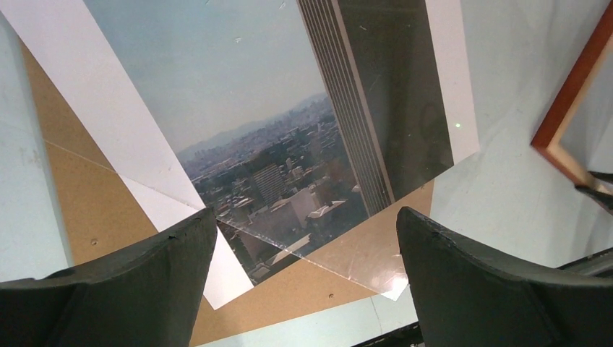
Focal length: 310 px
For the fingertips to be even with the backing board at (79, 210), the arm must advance 0.028 m.
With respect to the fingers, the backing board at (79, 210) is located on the left.
